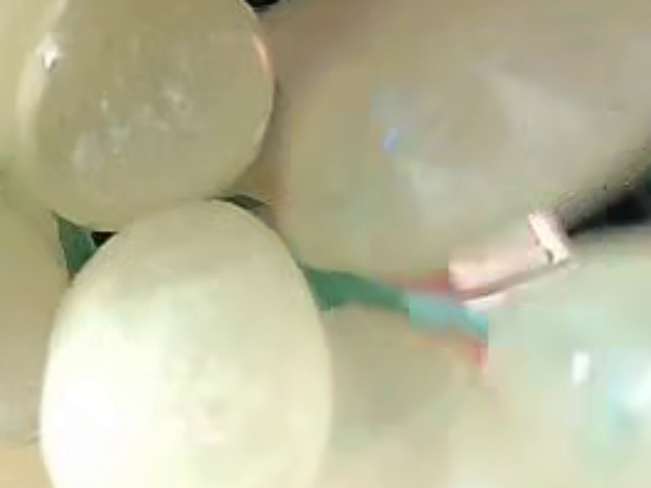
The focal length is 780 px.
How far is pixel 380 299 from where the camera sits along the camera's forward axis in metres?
0.08

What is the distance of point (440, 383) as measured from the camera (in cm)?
7.8

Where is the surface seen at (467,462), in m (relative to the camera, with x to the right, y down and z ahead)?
(0.013, 0.021, 0.076)

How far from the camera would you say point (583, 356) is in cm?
7.4

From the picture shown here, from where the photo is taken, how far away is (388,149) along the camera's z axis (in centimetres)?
7.8

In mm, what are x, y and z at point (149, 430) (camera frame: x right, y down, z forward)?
(-16, 17, 67)

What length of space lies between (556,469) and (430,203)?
2.7 centimetres

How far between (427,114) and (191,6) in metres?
0.03

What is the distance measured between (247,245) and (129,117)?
1.7 centimetres

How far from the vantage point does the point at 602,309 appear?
75 millimetres

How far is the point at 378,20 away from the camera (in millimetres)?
81

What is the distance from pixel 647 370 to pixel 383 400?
2.2cm

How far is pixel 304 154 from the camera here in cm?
8.2

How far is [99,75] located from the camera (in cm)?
7.6

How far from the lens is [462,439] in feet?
0.25

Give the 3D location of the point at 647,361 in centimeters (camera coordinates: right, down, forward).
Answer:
(2.7, 1.0, 7.2)
